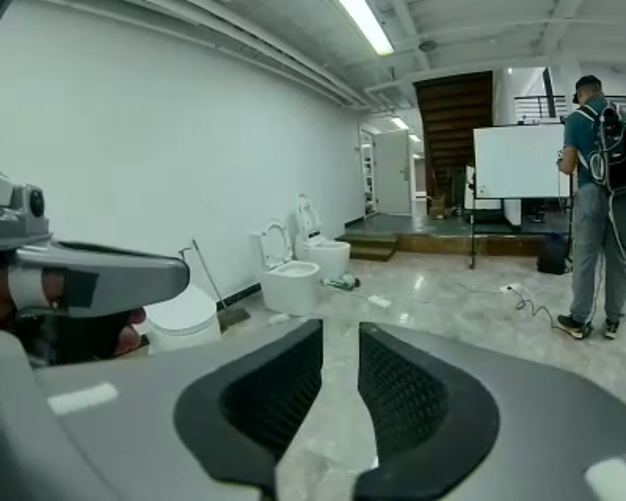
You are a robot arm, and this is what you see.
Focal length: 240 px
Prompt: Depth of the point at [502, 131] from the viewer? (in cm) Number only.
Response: 197.2

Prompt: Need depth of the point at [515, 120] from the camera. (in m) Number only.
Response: 2.185

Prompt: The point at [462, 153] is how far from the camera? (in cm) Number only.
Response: 398.4

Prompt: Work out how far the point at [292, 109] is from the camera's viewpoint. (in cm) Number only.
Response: 269.6

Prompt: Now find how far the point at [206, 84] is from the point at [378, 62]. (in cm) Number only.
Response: 232.4

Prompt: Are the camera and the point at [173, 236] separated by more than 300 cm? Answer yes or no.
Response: No

